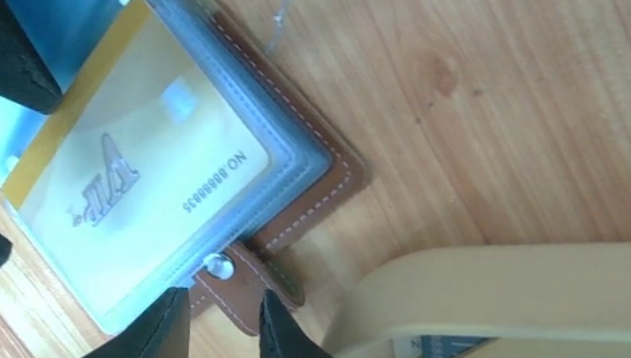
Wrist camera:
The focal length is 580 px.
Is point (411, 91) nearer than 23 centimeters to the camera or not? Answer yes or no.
yes
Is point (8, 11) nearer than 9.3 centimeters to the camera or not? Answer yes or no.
no
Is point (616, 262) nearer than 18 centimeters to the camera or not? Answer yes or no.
yes
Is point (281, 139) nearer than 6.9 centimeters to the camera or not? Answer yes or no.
no
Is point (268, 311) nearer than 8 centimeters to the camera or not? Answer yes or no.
no
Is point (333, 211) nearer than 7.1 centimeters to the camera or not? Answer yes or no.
no
